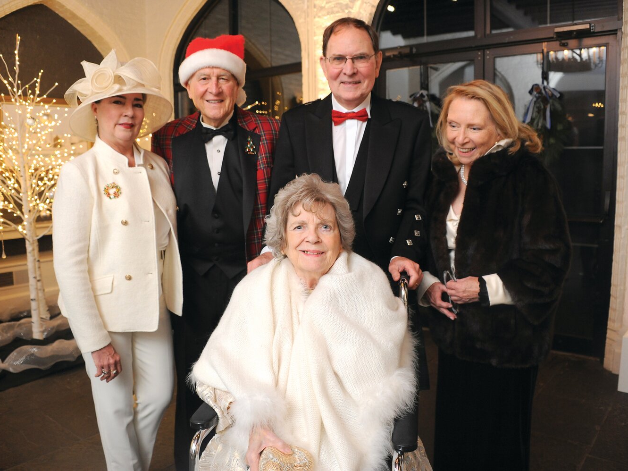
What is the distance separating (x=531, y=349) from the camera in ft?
6.59

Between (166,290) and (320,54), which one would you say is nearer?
(166,290)

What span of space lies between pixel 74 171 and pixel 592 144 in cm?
384

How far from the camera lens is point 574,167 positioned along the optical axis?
437 centimetres

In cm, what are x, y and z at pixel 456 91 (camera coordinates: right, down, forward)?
(54, -55, 208)

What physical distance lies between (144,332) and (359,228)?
1.03 meters

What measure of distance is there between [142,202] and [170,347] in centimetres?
67

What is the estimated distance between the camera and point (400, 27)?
5.06 meters

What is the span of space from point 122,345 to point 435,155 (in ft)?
4.99

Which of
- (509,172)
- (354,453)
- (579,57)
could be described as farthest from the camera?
(579,57)

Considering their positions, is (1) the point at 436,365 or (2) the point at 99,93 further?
(1) the point at 436,365

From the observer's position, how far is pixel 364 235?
7.14 ft

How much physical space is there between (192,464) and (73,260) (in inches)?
34.5

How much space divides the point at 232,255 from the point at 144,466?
3.32 ft

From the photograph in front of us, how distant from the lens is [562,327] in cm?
454

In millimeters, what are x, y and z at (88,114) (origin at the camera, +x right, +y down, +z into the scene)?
(-949, -510, 2257)

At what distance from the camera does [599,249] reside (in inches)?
168

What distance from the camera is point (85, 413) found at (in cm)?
355

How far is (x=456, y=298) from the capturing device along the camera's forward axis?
6.65ft

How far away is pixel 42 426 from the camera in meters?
3.37

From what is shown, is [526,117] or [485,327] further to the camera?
[526,117]

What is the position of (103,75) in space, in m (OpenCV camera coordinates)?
(-0.82, -0.63, 2.10)

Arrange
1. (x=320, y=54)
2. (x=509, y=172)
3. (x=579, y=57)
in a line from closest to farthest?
(x=509, y=172)
(x=579, y=57)
(x=320, y=54)
